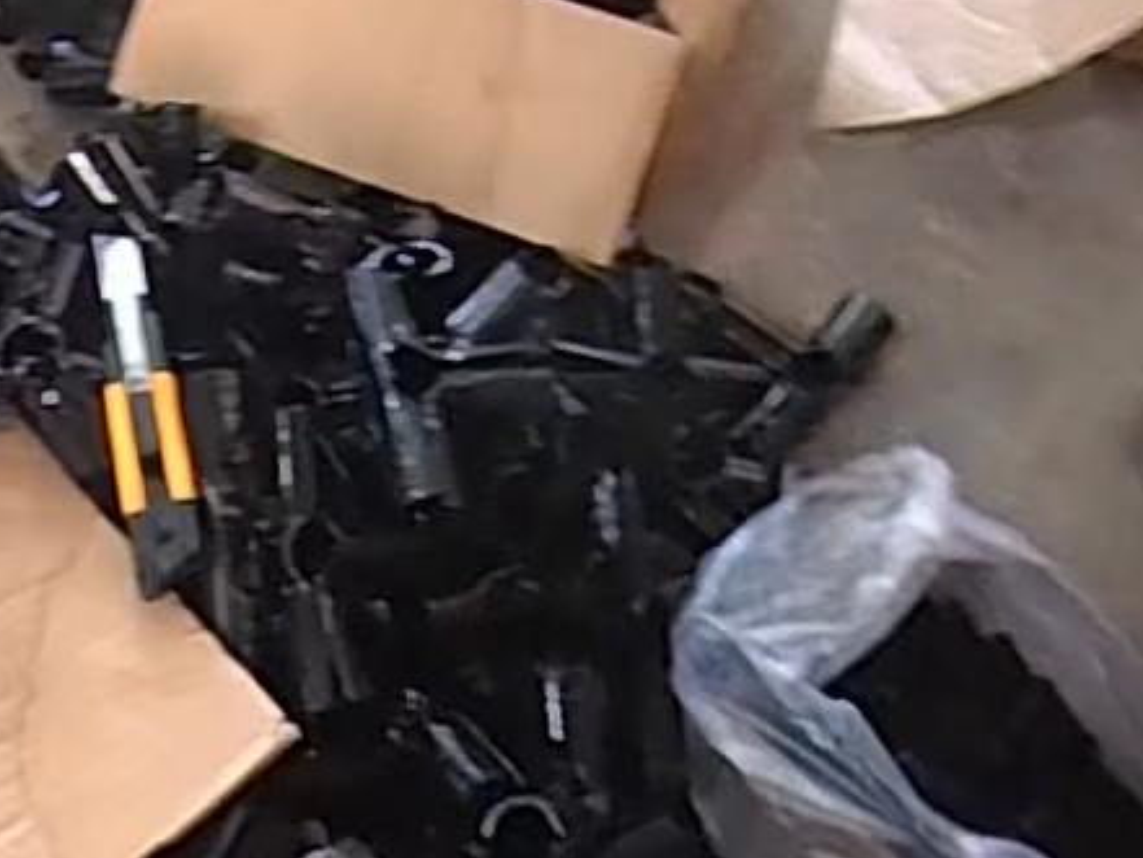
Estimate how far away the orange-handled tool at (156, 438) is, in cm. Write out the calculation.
Edge pixels: (103, 235), (178, 583)
Real span parallel to the image plane ≈ 16.3 cm
Span in the image = sqrt((178 - 103)^2 + (583 - 235)^2) = 356 px
Focal length ≈ 1600 px
Depth = focal length * real span / span in the image = 1600 * 16.3 / 356 = 73.3 cm
